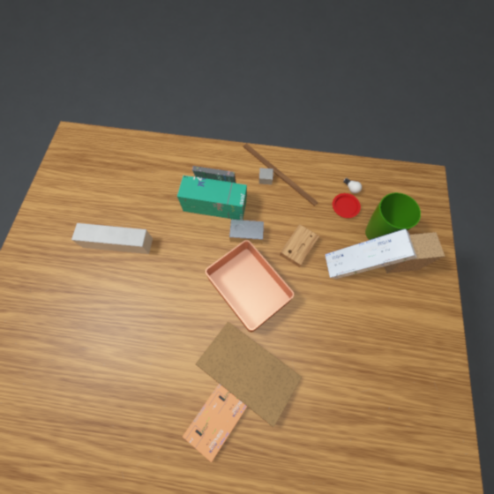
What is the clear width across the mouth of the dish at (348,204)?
4 centimetres.
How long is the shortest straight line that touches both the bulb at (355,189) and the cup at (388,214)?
6 centimetres.
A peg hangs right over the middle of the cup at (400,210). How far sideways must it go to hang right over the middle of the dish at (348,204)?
8 centimetres.
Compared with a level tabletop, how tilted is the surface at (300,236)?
0 degrees.
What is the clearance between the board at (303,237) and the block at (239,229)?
4 centimetres.
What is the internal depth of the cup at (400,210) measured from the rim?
8 centimetres.
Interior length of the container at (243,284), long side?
12 centimetres.
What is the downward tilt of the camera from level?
69 degrees.
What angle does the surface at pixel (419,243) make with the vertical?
90 degrees.
